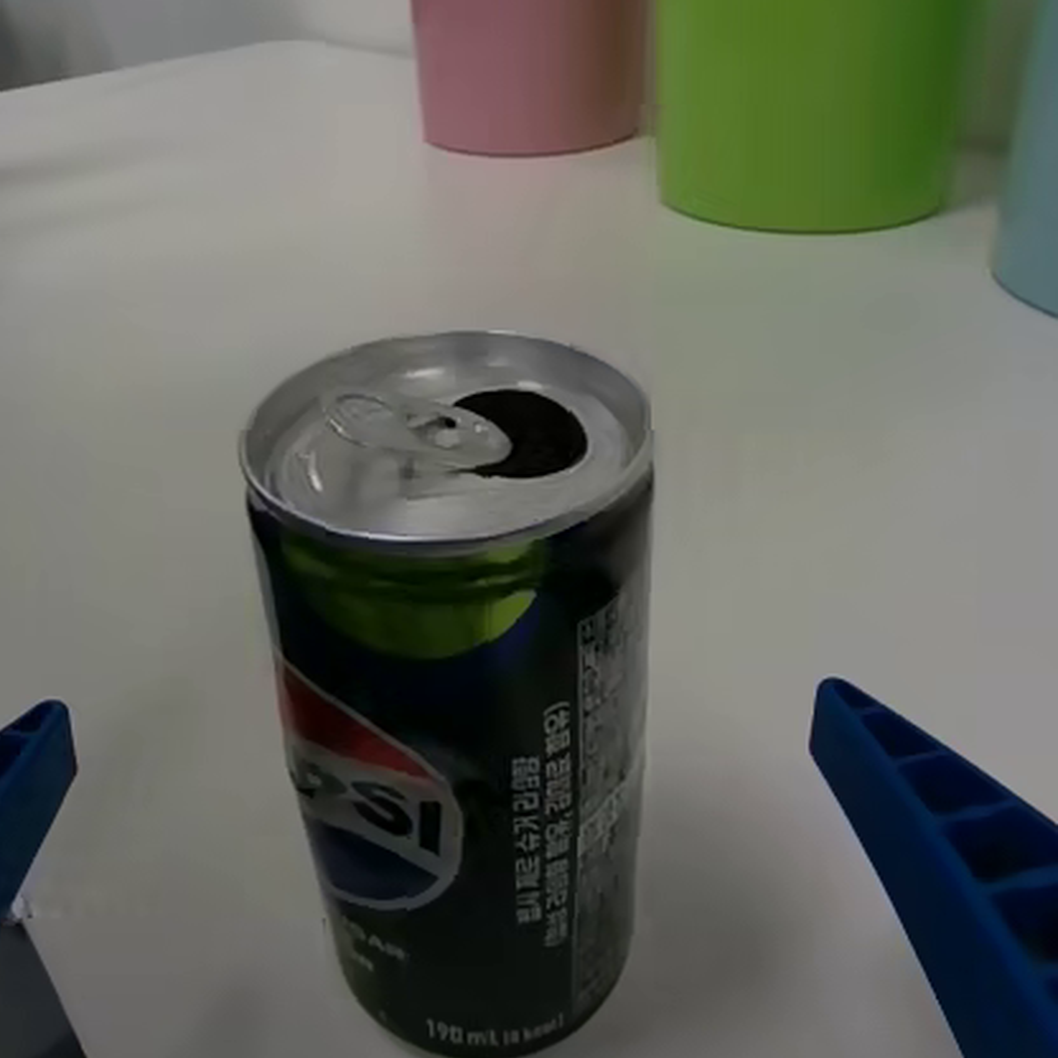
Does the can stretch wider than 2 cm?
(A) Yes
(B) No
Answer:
(A)
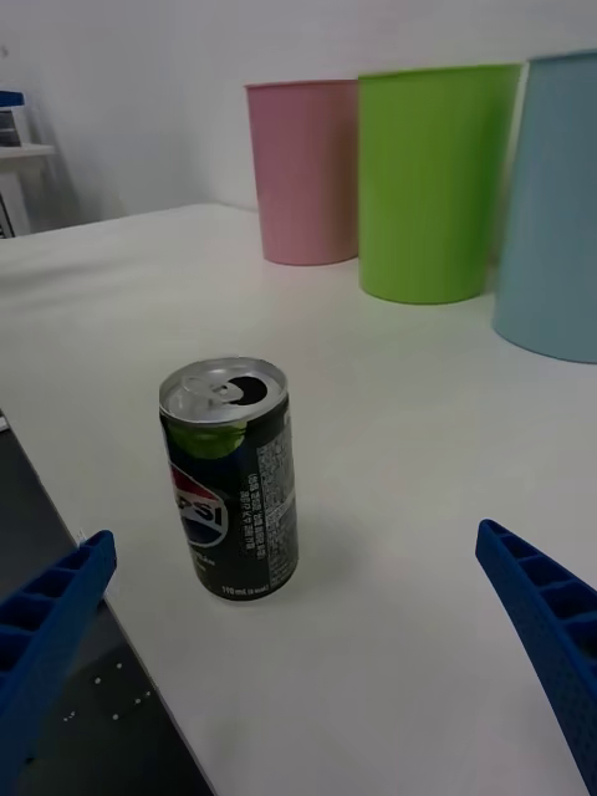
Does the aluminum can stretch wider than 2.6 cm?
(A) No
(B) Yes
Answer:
(B)
